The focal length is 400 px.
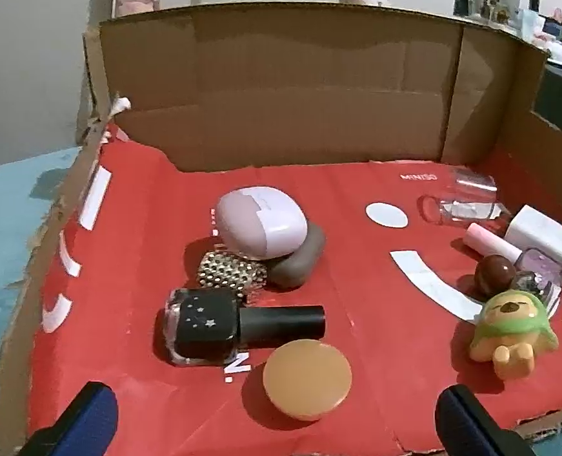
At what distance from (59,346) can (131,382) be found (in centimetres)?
3.7

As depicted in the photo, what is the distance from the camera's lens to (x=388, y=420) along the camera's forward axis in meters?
0.156

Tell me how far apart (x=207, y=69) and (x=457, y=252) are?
0.720 ft

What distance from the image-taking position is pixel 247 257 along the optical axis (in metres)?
0.200

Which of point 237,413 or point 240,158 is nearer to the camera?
point 237,413

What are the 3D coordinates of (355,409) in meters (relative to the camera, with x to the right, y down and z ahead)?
(0.034, 0.080, 0.161)

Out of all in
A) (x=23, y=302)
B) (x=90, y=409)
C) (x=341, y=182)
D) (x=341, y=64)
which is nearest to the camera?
(x=90, y=409)

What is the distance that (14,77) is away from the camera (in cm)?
110.7

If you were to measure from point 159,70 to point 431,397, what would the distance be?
0.273 metres

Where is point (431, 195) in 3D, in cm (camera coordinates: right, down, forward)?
(12.4, -2.9, 31.3)

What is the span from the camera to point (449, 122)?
32.7cm

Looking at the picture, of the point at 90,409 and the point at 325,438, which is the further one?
the point at 325,438

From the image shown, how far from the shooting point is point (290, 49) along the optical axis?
0.276 metres

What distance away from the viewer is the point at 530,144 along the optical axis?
30.3cm

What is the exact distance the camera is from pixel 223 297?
0.188 m

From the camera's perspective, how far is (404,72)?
29.8 centimetres

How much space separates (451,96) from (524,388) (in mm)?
247

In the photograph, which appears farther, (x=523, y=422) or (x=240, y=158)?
(x=240, y=158)

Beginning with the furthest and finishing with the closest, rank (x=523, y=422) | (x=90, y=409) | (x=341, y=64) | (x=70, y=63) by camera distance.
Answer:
(x=70, y=63) > (x=341, y=64) > (x=523, y=422) > (x=90, y=409)

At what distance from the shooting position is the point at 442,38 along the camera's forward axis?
282 mm

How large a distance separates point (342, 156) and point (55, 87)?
4.128ft

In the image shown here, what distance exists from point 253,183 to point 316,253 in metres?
0.106

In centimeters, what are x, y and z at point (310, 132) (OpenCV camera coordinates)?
(2.4, -7.9, 32.0)
